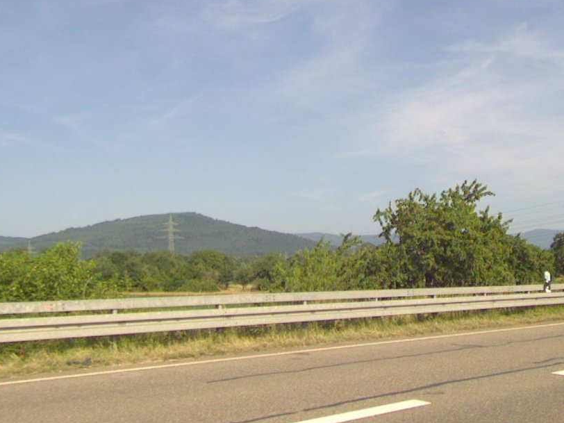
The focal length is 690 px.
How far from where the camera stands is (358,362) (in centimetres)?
982

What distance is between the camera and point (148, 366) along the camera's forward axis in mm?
9385

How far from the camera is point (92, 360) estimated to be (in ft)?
31.8

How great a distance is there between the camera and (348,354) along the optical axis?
10646mm

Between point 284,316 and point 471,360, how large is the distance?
3.71 meters

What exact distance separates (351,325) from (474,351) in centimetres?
335

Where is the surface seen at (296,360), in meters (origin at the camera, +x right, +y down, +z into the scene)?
(0.22, 2.11, 10.02)

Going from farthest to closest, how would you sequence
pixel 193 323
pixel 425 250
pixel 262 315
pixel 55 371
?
1. pixel 425 250
2. pixel 262 315
3. pixel 193 323
4. pixel 55 371

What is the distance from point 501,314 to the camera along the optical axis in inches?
661

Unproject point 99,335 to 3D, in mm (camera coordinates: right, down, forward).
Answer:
(-2859, 1878, 10793)

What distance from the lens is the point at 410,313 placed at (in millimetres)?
15465

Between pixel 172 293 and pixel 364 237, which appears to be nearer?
pixel 172 293

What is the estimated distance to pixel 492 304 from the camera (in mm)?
16996

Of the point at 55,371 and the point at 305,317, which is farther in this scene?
the point at 305,317

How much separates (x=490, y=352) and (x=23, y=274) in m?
10.9

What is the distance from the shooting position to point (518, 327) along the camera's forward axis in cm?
1484

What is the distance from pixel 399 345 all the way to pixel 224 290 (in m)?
3.20

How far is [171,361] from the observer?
994 centimetres

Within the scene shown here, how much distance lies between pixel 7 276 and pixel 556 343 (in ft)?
38.0

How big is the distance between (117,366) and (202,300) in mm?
2512

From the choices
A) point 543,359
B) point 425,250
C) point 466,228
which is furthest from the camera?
point 425,250

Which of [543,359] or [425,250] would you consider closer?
[543,359]

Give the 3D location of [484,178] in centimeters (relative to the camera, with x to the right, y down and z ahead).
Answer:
(1091, -166, 3701)
